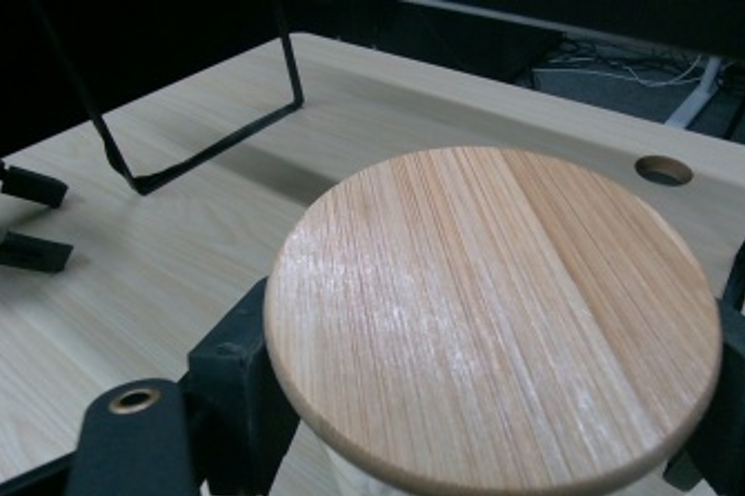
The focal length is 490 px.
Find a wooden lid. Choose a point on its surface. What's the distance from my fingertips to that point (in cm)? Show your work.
Where the fingertips would meet: pixel (466, 294), depth ≈ 11.2 cm
Wooden lid: pixel (492, 328), depth ≈ 6.6 cm
Forward = object depth - fingertip depth = 6.6 - 11.2 = -4.6 cm
Right of the fingertips ≈ 0.0 cm
Down from the fingertips ≈ 0.2 cm
Distance = √(forward² + right² + down²) = √((-4.6)² + 0.0² + 0.2²) = 4.6 cm
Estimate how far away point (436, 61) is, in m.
1.808
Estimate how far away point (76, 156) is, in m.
0.474
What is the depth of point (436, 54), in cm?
178.9
